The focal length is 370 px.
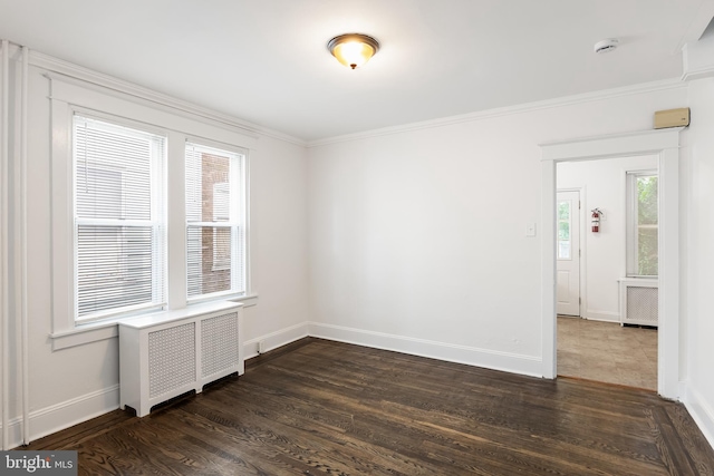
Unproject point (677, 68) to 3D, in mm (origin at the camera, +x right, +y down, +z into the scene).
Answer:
(2503, -1323, 2893)

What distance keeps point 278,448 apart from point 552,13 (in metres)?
3.21

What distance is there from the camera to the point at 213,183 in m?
4.00

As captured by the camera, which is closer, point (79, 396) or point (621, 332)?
point (79, 396)

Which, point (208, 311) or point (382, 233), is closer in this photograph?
point (208, 311)

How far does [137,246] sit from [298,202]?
219cm

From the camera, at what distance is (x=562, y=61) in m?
2.78

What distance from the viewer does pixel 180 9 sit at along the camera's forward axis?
2.10 meters

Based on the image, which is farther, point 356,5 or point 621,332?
point 621,332

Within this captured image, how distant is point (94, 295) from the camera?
3006 mm

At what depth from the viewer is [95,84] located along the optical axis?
2.93 m

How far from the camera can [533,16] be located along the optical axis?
2.18m

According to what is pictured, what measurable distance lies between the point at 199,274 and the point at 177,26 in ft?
7.80

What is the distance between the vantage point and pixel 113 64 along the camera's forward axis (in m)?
2.77

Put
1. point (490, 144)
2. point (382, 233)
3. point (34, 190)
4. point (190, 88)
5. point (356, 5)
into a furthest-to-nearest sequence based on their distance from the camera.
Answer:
point (382, 233), point (490, 144), point (190, 88), point (34, 190), point (356, 5)

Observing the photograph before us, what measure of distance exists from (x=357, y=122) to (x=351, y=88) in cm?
100

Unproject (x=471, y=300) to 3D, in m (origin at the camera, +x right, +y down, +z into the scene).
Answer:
(1.25, 0.68, 4.05)

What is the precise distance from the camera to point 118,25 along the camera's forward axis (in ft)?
7.39

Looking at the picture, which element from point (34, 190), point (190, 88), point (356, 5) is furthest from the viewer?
point (190, 88)

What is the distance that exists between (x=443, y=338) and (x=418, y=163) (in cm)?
204

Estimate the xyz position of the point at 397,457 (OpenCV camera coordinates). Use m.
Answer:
(0.26, 1.40, 2.37)

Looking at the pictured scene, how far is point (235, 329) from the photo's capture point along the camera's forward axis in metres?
3.75

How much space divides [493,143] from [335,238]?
2285 millimetres
